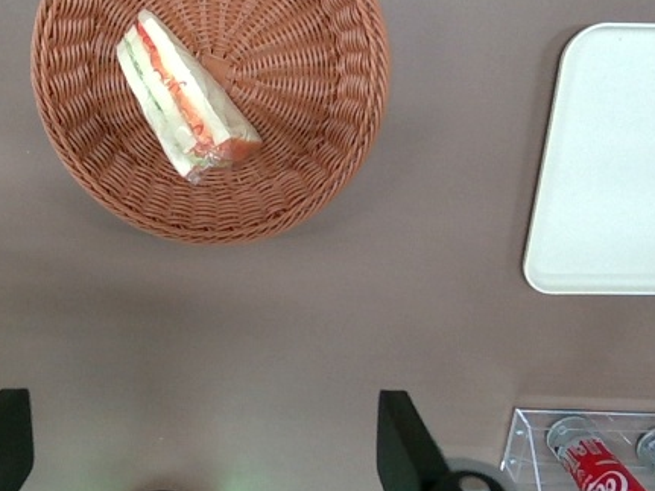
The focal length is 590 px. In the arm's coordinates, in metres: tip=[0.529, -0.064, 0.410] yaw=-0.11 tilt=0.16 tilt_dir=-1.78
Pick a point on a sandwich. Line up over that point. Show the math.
Sandwich: at (184, 101)
Where the gripper would land: (241, 148)
Offset right in the image ≈ -0.042 m
Offset up in the image ≈ 0.040 m
Image right, in the arm's axes = (cos(yaw), sin(yaw)) = (cos(-0.11), sin(-0.11)) = (0.994, -0.110)
Image up, in the arm's axes = (-sin(yaw), cos(yaw)) = (0.110, 0.994)
Move = offset right × image right + offset up × image up = -0.042 × (0.994, -0.110) + 0.040 × (0.110, 0.994) = (-0.037, 0.044) m
Goal = tip + move = (0.529, -0.064) + (-0.037, 0.044) = (0.492, -0.020) m
Distance to move = √((-0.037)² + 0.044²) = 0.057 m
Lined up before the move (within 0.02 m)? 0.057 ≥ 0.02, so no
